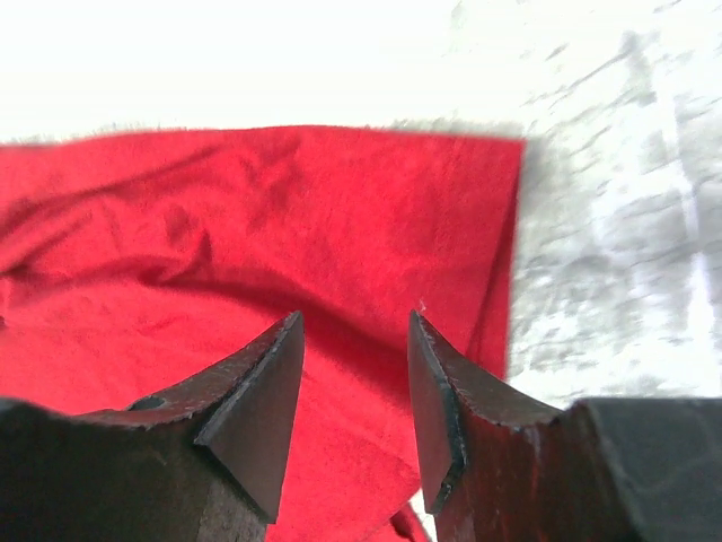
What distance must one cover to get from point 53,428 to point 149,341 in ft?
0.774

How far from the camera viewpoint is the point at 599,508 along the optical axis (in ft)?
0.104

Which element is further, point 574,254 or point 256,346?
point 574,254

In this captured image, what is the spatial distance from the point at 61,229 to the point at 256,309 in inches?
4.76

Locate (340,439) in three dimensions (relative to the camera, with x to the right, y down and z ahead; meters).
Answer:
(-0.016, 0.088, 0.229)

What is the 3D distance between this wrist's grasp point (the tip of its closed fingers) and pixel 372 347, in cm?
5.6

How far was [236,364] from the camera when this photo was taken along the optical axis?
9.9 cm

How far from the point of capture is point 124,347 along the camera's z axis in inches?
10.24

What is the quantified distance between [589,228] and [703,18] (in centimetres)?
7.1

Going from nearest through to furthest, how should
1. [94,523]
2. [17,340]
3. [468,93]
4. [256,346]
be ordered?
[94,523] → [256,346] → [468,93] → [17,340]

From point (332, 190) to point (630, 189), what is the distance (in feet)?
0.361

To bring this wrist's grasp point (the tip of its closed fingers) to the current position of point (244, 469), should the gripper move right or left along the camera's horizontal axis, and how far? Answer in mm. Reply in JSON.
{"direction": "left", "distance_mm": 18}

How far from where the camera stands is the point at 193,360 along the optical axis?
246mm

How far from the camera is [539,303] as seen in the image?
178 mm

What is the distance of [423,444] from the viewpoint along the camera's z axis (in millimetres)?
104

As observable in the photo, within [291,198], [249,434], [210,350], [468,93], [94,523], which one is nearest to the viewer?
[94,523]

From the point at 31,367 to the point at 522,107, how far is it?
1.112 ft

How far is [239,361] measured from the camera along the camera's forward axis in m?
0.101

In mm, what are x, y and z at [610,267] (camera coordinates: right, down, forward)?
(90, -1, 165)

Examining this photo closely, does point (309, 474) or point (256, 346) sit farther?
point (309, 474)

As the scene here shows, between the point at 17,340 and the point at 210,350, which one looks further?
the point at 17,340

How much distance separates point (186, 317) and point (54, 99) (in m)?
0.129

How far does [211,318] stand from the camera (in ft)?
0.729

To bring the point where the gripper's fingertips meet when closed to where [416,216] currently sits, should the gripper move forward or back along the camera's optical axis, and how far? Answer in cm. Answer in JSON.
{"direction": "forward", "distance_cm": 2.8}

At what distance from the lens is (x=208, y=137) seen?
18.5cm

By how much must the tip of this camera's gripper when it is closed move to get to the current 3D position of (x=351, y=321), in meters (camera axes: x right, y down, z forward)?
(-0.003, 0.006, 0.054)

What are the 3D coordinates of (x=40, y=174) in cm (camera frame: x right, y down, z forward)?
(-16.8, -4.8, 22.3)
